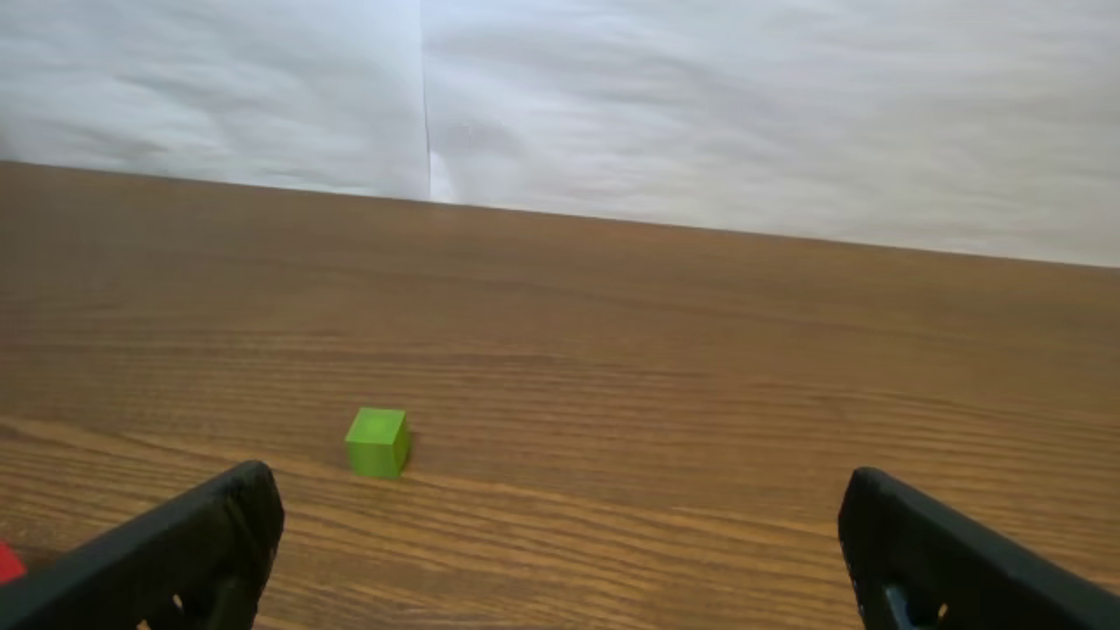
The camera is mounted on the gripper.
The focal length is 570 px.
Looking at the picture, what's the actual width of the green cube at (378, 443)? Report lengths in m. 0.035
